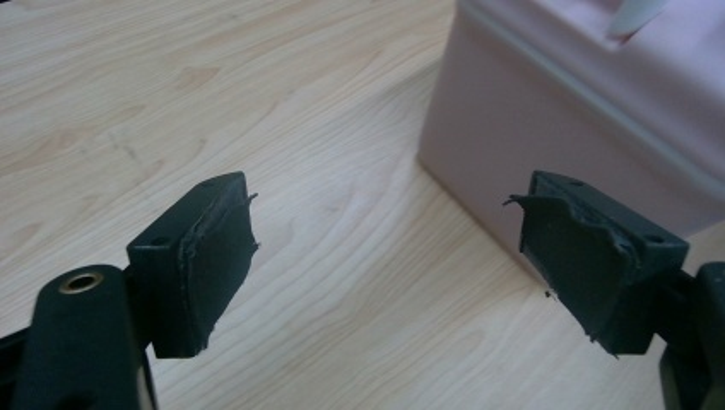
Query: i need the depth for the point at (127, 299)
Give it in millimeters. No need to be exact. Leave out the unit.
Result: 63
Query: distance camera the point at (347, 142)
Give it in millimeters. No need to be exact. Leave out the unit.
Result: 286
Query: How far is the point at (308, 204) from me, looking through this camera? Give it in millimeters. No need to be exact. Leave out the unit.
Result: 256
Query: Estimate depth: the point at (633, 144). Give it in millimeters. No need to be exact. Leave out the unit.
Result: 142
Query: How far away does the point at (245, 142) sit from the point where this was shot? Give it in millimeters. No need to be exact. Leave out the unit.
Result: 277
Query: the depth at the point at (149, 36)? Give it in millimeters. No need to be exact. Leave out the unit.
Result: 324
